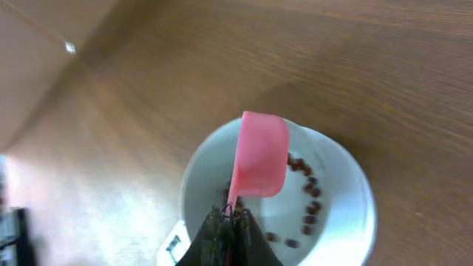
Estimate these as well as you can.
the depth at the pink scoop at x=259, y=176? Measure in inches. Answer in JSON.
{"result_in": 4.3}
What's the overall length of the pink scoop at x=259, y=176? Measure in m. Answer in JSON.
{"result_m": 0.040}
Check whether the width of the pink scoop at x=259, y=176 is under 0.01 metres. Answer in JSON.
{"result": false}
